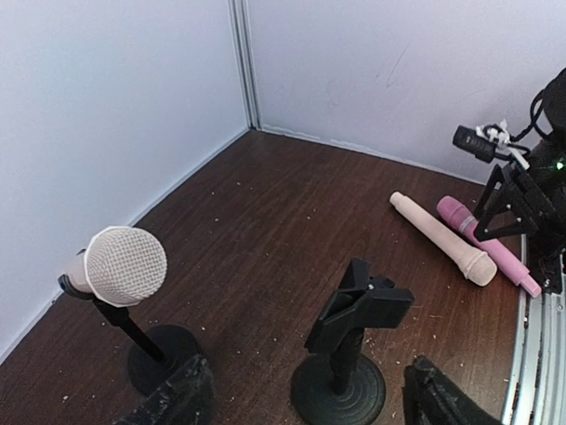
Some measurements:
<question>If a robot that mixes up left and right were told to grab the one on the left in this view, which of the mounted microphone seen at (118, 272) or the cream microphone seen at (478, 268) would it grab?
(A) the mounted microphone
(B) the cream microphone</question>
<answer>B</answer>
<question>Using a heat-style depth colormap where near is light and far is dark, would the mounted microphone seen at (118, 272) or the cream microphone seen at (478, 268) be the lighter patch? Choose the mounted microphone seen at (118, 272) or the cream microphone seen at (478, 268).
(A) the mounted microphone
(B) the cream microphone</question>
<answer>A</answer>
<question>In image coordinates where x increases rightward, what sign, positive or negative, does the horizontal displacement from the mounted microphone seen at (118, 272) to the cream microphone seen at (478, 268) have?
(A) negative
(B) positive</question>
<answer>B</answer>
